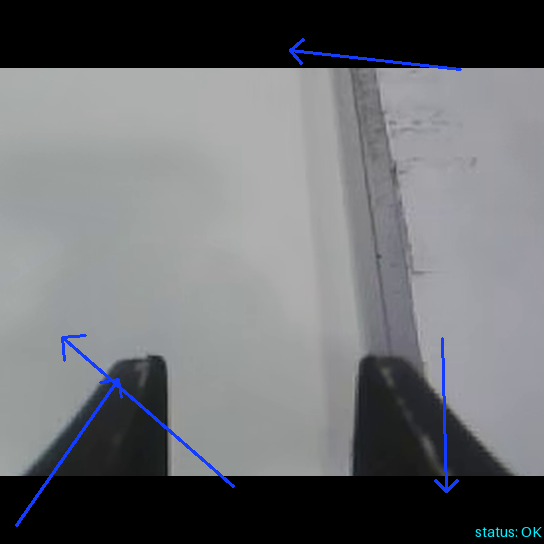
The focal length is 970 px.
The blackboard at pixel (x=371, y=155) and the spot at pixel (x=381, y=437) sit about 12.3 inches from each other.
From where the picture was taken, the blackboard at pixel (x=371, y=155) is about 15.9 inches away.
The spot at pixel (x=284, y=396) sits 13.7 inches from the camera.
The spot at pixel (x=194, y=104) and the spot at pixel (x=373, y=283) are 4.8 inches apart.
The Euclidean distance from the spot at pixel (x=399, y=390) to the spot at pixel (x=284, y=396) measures 9.5 inches.
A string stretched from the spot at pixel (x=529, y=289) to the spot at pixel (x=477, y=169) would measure 2.3 inches.
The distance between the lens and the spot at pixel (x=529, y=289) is 14.4 inches.
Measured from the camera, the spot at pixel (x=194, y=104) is 16.8 inches away.
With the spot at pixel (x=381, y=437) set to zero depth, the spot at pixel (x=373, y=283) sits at 10.6 inches.
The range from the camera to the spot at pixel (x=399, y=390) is 4.3 inches.
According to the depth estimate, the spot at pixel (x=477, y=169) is 15.7 inches from the camera.
